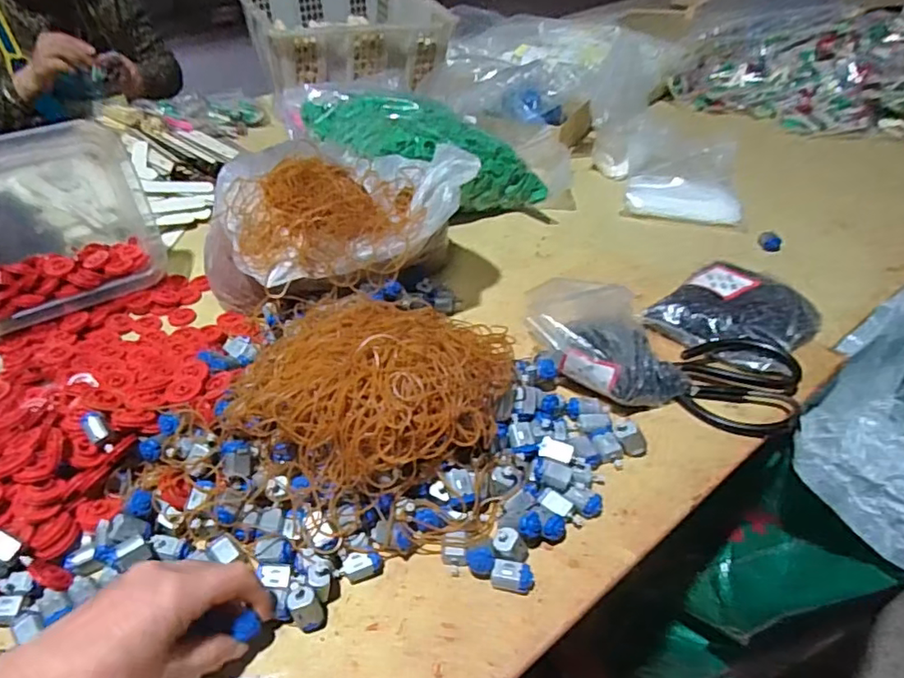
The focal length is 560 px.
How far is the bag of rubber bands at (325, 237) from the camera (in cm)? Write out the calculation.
Opposite edges: (205, 240), (476, 173)
Actual span ≈ 31.3 cm
Apparent span = sqrt((476 - 205)^2 + (240 - 173)^2) = 279 px
Distance from the camera = focal length * actual span / apparent span = 560 * 31.3 / 279 = 62.8 cm
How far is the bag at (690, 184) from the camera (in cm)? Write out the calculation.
Opposite edges: (623, 203), (741, 203)
Actual span ≈ 17.5 cm
Apparent span = 741 - 623 = 118 px
Distance from the camera = focal length * actual span / apparent span = 560 * 17.5 / 118 = 83.1 cm
